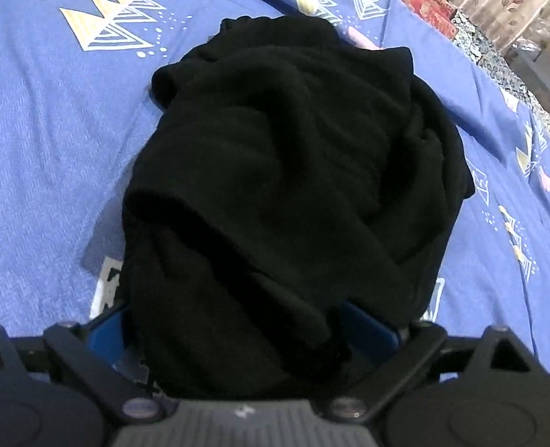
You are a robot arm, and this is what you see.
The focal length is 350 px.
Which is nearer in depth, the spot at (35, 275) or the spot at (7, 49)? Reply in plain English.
The spot at (35, 275) is closer.
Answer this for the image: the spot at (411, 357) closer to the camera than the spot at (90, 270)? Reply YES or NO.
YES
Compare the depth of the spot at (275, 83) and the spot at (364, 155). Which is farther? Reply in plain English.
That would be the spot at (364, 155).
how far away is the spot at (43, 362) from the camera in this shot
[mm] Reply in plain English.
Roughly 74 mm.
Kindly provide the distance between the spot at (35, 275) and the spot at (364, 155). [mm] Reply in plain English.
That's roughly 174 mm.
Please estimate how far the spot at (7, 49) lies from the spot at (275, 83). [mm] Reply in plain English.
Looks like 190 mm.
